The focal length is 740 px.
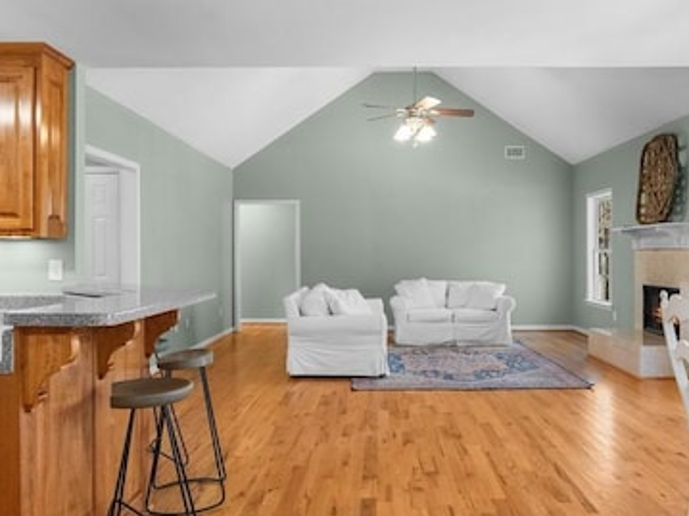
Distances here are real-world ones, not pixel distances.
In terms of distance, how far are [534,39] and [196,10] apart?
183 centimetres

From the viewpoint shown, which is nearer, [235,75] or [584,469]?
[584,469]

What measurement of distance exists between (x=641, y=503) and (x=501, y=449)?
3.61ft

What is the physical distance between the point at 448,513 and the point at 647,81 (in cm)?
549

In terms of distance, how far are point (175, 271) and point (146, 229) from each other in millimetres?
1128

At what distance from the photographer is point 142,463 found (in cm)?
338

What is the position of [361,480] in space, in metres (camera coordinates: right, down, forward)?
(0.09, 1.15, 3.76)

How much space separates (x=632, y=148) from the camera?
901 centimetres

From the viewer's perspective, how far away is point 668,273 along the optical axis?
784 cm

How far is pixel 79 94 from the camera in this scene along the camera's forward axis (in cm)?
453

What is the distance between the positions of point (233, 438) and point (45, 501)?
2379mm

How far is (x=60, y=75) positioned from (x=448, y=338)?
236 inches

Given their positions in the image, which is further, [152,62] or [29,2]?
[152,62]

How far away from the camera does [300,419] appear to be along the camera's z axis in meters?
5.22

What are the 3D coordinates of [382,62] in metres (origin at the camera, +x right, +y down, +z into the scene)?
(0.25, -1.23, 4.74)

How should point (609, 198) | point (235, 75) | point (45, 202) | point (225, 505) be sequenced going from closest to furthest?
point (225, 505)
point (45, 202)
point (235, 75)
point (609, 198)

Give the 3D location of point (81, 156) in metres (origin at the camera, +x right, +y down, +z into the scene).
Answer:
(-1.55, -0.59, 4.49)

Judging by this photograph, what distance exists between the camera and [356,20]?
3868 mm

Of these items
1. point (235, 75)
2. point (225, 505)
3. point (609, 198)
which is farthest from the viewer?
point (609, 198)

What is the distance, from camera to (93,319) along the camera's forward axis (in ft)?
7.06

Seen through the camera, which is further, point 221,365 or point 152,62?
point 221,365

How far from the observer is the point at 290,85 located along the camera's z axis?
9094mm

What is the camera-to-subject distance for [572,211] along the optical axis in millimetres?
11338
